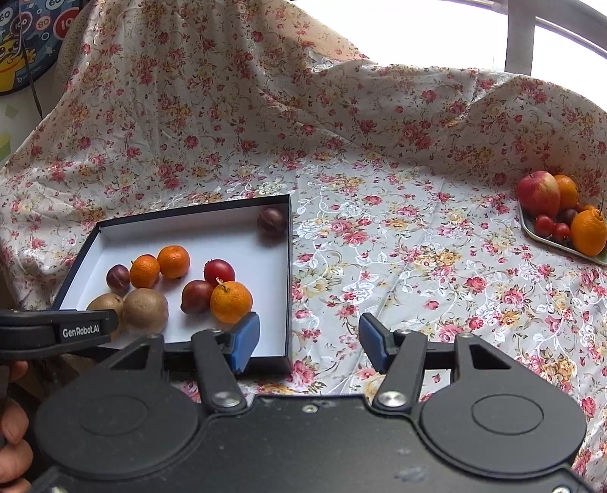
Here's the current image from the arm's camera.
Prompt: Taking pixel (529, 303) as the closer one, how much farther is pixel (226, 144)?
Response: Roughly 246 millimeters

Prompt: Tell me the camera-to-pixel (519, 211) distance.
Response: Roughly 346 millimeters

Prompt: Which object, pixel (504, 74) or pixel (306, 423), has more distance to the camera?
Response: Pixel (504, 74)

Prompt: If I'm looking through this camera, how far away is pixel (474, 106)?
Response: Roughly 358 millimeters

